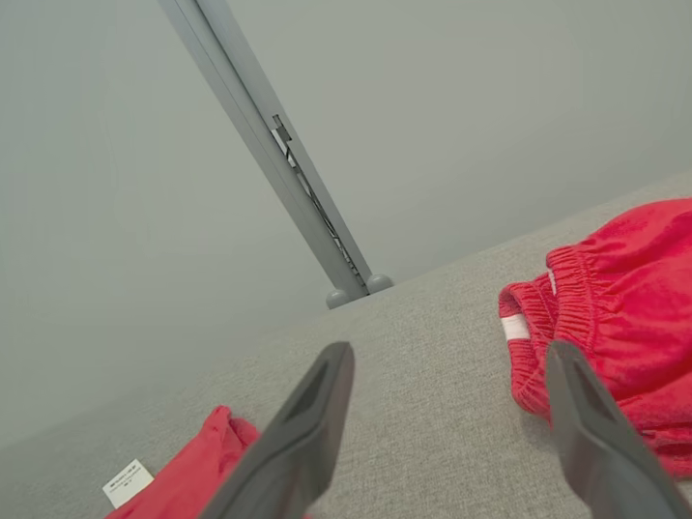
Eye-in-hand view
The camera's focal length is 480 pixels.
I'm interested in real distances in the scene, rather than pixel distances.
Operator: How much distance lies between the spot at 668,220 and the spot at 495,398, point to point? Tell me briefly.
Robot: roughly 4.9 inches
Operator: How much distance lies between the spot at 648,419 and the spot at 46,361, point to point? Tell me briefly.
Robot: roughly 36.8 inches
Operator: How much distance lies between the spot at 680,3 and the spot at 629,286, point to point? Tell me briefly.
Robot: roughly 20.5 inches
